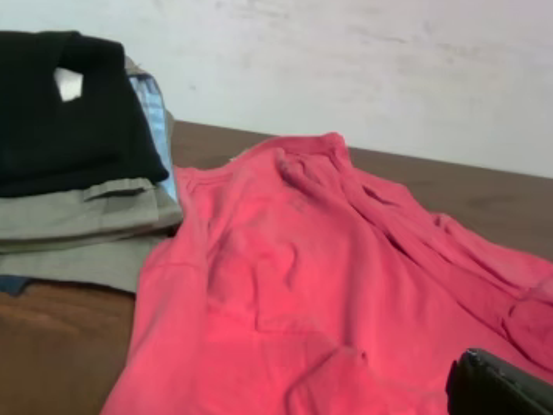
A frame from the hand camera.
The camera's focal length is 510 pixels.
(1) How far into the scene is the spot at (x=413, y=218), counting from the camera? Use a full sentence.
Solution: As far as I can tell, the spot at (x=413, y=218) is 49.5 cm from the camera.
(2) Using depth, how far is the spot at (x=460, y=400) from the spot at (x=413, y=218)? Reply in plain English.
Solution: Straight-line distance, the spot at (x=460, y=400) to the spot at (x=413, y=218): 40.8 cm.
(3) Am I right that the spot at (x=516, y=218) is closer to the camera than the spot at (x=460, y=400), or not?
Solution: Nope.
